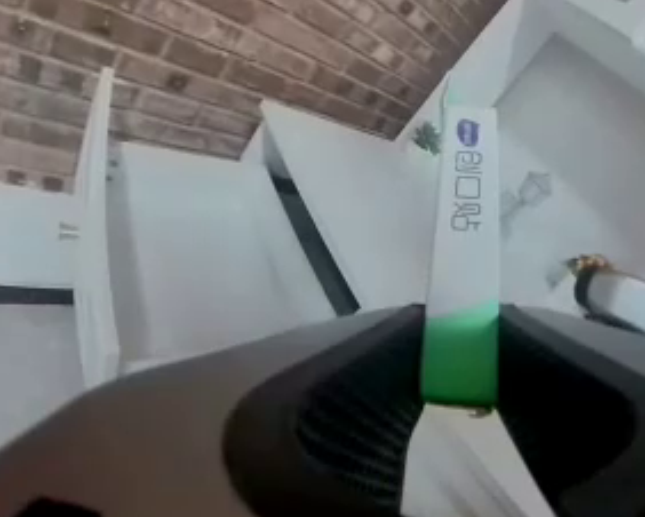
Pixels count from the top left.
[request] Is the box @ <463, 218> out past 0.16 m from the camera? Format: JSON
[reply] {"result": false}
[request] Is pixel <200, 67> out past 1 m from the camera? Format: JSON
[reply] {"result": false}
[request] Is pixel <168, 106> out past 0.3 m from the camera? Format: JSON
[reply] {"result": true}
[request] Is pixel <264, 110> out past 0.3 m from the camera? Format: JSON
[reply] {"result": true}
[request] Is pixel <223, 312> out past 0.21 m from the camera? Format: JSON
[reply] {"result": true}
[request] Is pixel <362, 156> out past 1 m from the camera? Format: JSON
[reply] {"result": false}
